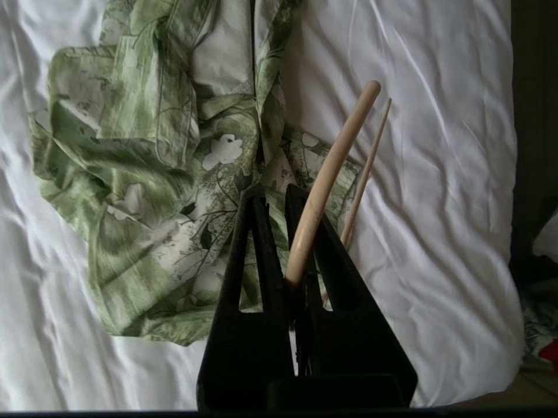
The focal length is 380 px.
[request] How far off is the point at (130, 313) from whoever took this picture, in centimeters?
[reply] The camera is 35.8 cm from the point at (130, 313).
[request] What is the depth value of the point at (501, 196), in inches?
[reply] Its depth is about 21.0 in.
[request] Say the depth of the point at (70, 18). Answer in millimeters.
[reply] The camera is 361 mm from the point at (70, 18).
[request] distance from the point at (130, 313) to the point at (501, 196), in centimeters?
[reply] About 49.7 cm, straight-line.
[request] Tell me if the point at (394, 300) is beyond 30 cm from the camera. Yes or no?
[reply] yes
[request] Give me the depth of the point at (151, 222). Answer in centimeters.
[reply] It's 36.9 cm away.
